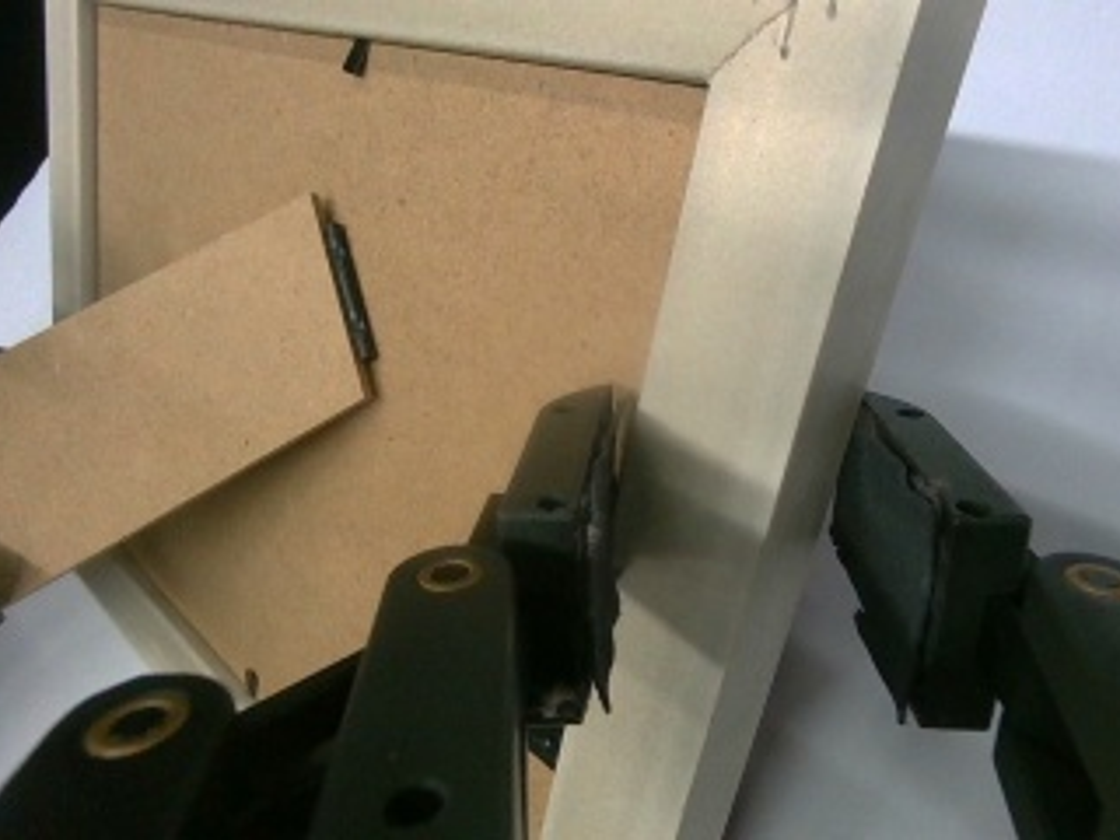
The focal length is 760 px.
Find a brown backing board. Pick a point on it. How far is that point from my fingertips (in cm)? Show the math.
Where the fingertips would meet: pixel (713, 463), depth ≈ 11.2 cm
Brown backing board: pixel (110, 418), depth ≈ 17.4 cm
Ahead = object depth - fingertip depth = 17.4 - 11.2 = 6.2 cm
Right of the fingertips ≈ -13.4 cm
Down from the fingertips ≈ -0.7 cm
Total distance = sqrt(ahead^2 + right^2 + down^2) = sqrt(6.2^2 + (-13.4)^2 + (-0.7)^2) = 14.8 cm
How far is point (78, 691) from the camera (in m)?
0.256
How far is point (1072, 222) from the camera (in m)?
0.169
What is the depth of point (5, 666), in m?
0.279
